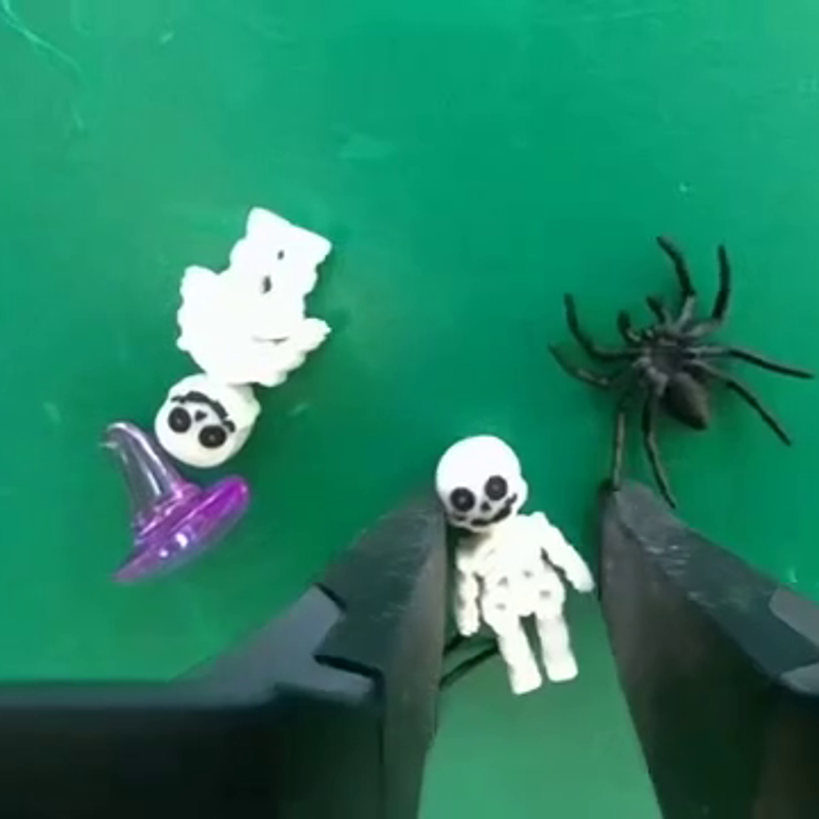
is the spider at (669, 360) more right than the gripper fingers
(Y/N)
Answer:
Y.
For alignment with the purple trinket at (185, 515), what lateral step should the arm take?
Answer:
4.8 cm left.
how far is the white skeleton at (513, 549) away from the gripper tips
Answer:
1.5 cm.
